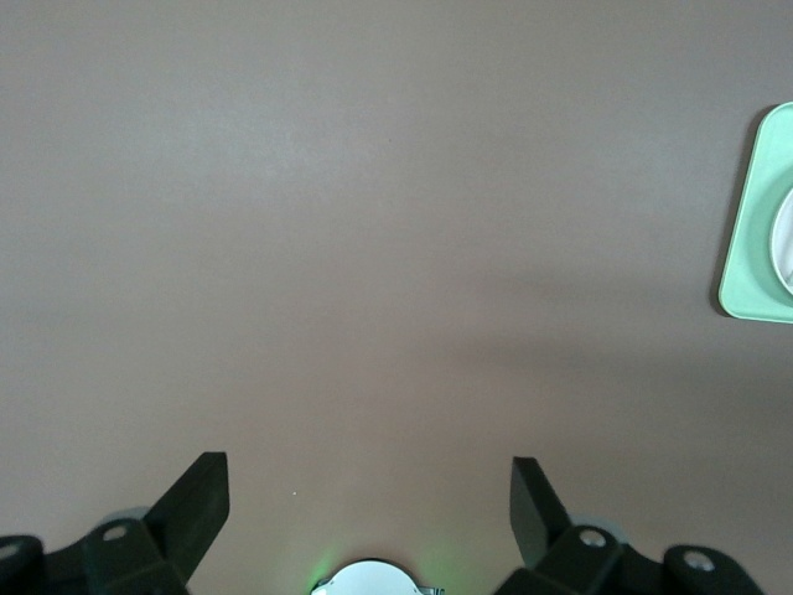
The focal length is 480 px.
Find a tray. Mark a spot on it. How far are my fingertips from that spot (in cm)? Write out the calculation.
Where the fingertips would meet: pixel (370, 484), depth ~ 16.4 cm
Tray: pixel (752, 294), depth ~ 61.8 cm
Forward = object depth - fingertip depth = 61.8 - 16.4 = 45.4 cm
Right of the fingertips ~ 46.8 cm
Down from the fingertips ~ -7.3 cm
Straight-line distance = sqrt(forward**2 + right**2 + down**2) = sqrt(45.4**2 + 46.8**2 + (-7.3)**2) = 65.6 cm
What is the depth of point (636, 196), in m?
0.604
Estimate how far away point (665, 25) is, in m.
0.564
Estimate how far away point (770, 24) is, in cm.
56.1
